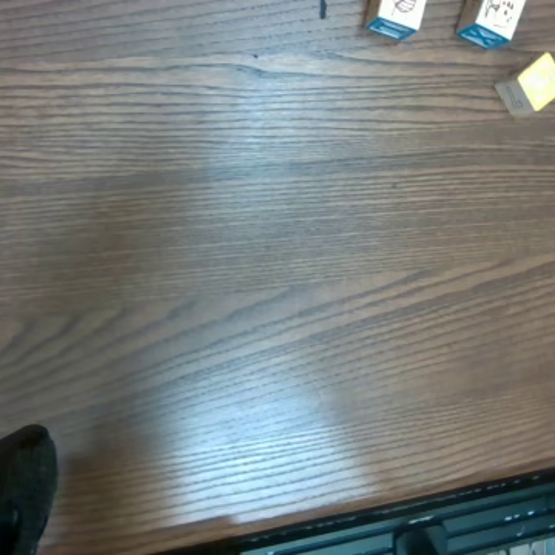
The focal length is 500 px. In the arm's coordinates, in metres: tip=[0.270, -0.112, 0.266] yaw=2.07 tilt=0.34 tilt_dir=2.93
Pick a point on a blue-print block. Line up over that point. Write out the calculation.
Blue-print block: at (474, 33)
Spot straight below the gripper: (220, 250)
Gap right in the picture ≈ 0.178 m
Gap up in the picture ≈ 0.153 m
Picture right, in the arm's axes = (cos(yaw), sin(yaw)) = (cos(2.07), sin(2.07)) = (-0.479, 0.878)
Picture up, in the arm's axes = (-sin(yaw), cos(yaw)) = (-0.878, -0.479)
Move = gap right × picture right + gap up × picture up = 0.178 × (-0.479, 0.878) + 0.153 × (-0.878, -0.479) = (-0.220, 0.083) m
New position = tip + move = (0.270, -0.112) + (-0.220, 0.083) = (0.050, -0.029) m
Distance to move = √((-0.220)² + 0.083²) = 0.235 m
Already lined up (within 0.02 m)? 0.235 ≥ 0.02, so no
